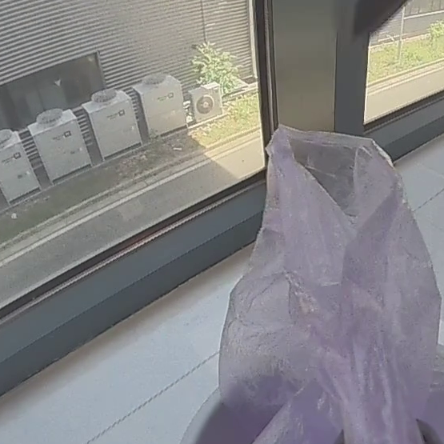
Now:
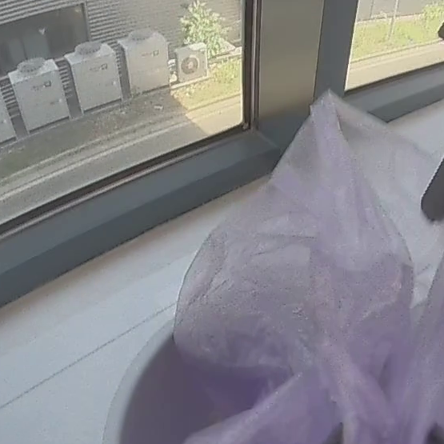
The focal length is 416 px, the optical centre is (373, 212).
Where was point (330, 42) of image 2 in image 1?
[346, 71]
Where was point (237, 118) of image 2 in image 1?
[259, 155]
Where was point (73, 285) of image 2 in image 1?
[104, 332]
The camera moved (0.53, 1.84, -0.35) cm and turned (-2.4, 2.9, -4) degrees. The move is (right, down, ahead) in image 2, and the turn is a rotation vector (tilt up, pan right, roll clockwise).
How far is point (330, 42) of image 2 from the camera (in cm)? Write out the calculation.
Match in image 1: (346, 71)
Lens distortion: too large to triangulate
Depth ≈ 54.2 cm
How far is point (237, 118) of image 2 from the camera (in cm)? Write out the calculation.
Match in image 1: (259, 155)
Lens distortion: too large to triangulate
Depth ≈ 71.5 cm
